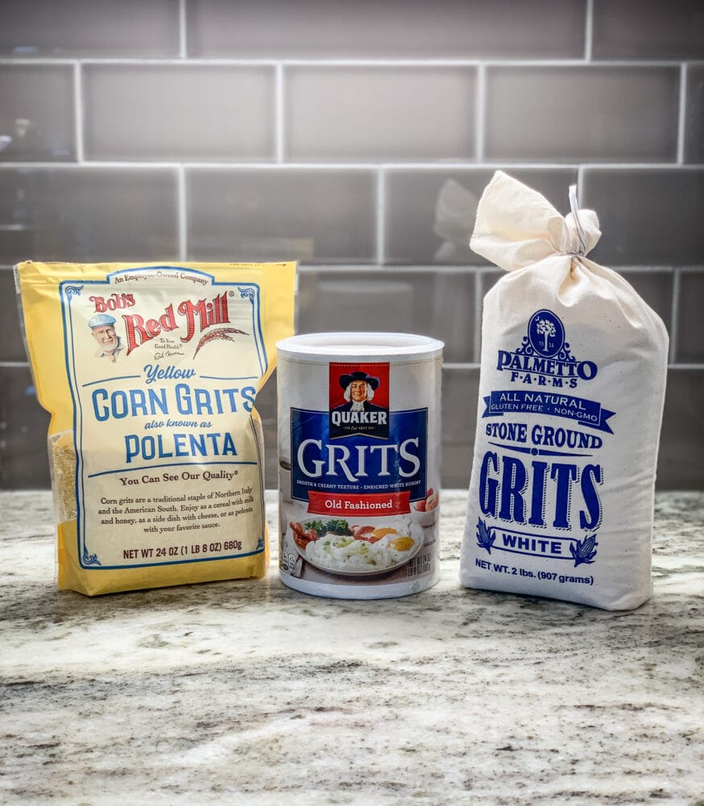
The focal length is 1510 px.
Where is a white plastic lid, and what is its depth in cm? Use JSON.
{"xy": [360, 346], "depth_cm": 97.9}
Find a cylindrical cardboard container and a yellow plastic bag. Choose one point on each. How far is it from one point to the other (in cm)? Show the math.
Cylindrical cardboard container: pixel (359, 463), depth ≈ 91.7 cm
Yellow plastic bag: pixel (155, 414), depth ≈ 95.1 cm
Difference across the image ≈ 13.1 cm
Depth difference = 95.1 - 91.7 = 3.4 cm
Total distance = sqrt(difference across the image^2 + depth difference^2) = sqrt(13.1^2 + 3.4^2) = 13.5 cm
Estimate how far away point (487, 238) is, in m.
0.960
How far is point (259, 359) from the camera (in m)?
0.983
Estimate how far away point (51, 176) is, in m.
1.178
